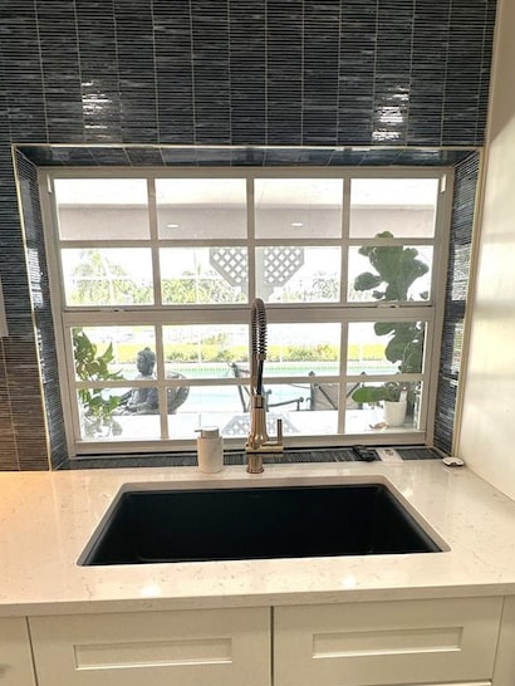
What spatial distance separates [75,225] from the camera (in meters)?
1.57

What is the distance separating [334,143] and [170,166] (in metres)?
0.52

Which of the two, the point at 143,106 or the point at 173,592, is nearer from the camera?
the point at 173,592

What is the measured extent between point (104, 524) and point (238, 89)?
125 centimetres

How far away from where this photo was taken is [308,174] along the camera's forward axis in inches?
62.8

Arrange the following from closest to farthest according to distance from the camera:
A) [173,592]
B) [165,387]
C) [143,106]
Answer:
[173,592]
[143,106]
[165,387]

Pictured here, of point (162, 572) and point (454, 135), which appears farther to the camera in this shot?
point (454, 135)

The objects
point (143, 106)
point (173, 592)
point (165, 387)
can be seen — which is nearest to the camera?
point (173, 592)

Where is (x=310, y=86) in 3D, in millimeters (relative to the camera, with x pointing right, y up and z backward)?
(150, 711, -1394)

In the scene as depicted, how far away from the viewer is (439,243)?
162 cm

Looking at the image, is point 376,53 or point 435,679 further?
point 376,53

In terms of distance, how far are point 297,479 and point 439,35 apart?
134 cm

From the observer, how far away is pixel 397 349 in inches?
65.3

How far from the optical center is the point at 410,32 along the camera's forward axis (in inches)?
55.2

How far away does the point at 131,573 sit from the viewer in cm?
86

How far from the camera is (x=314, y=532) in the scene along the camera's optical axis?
54.1 inches

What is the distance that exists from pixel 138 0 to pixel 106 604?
4.90 ft

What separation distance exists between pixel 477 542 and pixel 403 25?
139 centimetres

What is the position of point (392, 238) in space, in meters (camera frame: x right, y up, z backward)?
(0.47, 0.35, -1.63)

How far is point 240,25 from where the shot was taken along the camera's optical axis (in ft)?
4.49

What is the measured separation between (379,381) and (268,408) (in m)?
0.43

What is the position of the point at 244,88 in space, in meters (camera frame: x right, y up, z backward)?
(-0.04, 0.70, -1.38)

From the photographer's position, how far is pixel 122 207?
1574mm
